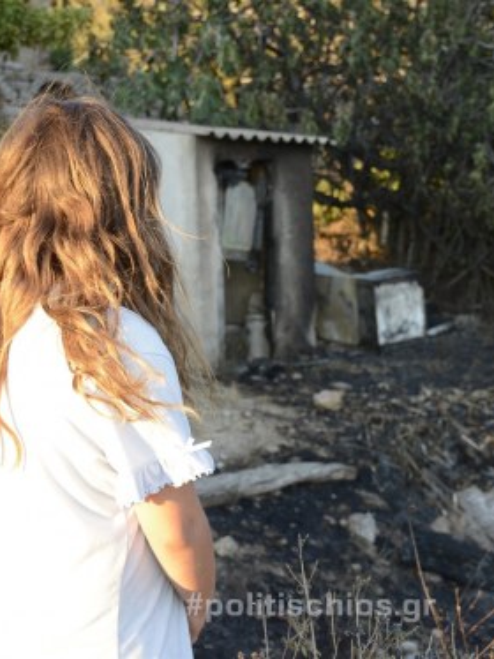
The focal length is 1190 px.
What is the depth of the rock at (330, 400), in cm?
735.2
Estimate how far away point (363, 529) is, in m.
5.793
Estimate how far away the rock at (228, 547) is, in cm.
524.2
